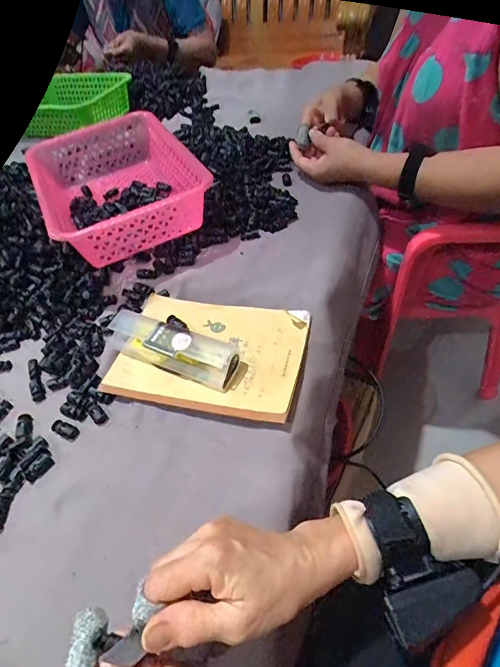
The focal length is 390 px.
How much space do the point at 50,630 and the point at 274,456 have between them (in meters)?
0.218

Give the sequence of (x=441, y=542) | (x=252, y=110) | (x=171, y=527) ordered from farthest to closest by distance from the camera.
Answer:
(x=252, y=110), (x=171, y=527), (x=441, y=542)

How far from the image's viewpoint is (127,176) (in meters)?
0.677

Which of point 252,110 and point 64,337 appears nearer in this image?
point 64,337

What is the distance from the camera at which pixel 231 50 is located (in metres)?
1.605

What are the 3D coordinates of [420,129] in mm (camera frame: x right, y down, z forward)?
(248, -297, 565)

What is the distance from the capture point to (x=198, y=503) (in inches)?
13.46

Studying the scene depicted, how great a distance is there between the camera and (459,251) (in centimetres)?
60.5

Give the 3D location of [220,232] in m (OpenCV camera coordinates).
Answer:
(-0.043, -0.145, 0.560)

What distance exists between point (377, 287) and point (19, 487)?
0.590m

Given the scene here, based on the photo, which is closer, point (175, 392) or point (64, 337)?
point (175, 392)

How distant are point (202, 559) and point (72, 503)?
173 mm

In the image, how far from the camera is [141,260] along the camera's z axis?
55.8 cm

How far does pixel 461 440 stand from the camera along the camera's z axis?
91.6 cm

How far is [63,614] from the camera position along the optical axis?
0.301 meters

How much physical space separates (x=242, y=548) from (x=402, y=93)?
64.5cm

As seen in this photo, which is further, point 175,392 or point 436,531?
point 175,392

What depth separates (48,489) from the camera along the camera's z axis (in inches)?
14.55

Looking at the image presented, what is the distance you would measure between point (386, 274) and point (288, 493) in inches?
17.60

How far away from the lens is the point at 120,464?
37.5cm

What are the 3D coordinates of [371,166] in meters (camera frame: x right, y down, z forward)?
(0.179, -0.245, 0.569)

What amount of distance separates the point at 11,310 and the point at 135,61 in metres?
0.791

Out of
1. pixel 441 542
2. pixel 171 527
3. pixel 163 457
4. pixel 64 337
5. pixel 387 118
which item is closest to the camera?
pixel 441 542
